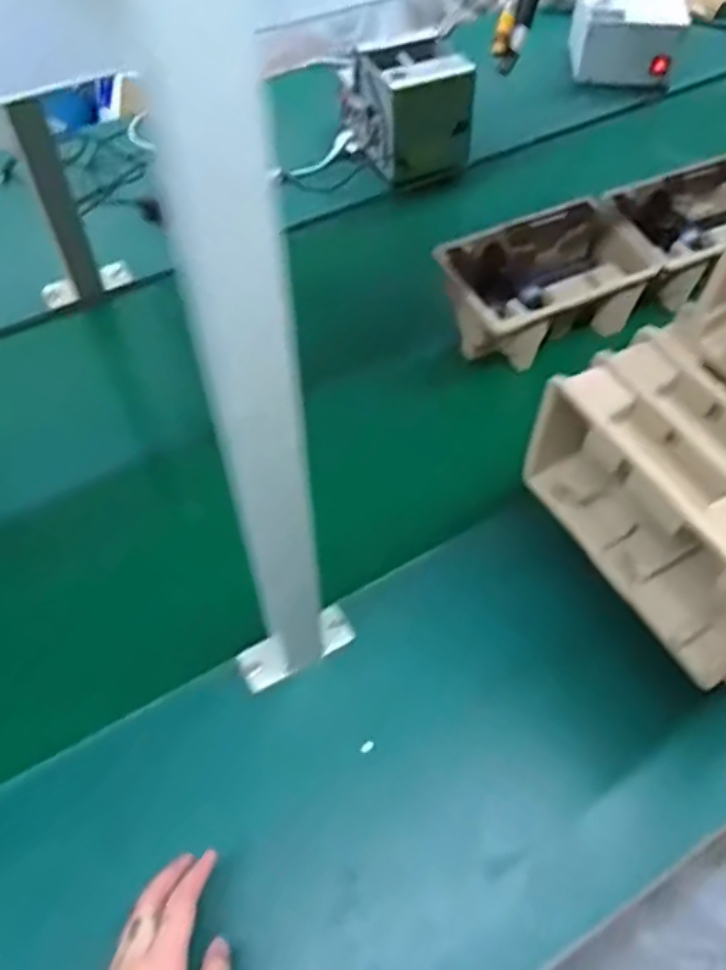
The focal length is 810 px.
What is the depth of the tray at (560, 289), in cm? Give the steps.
Opposite edges: (454, 320), (659, 251)
Real size ≈ 25.5 cm
Size in pixels = √((659 - 454)² + (320 - 251)²) = 216 px
Distance = focal length × real size / size in pixels = 810 × 25.5 / 216 = 95.6 cm
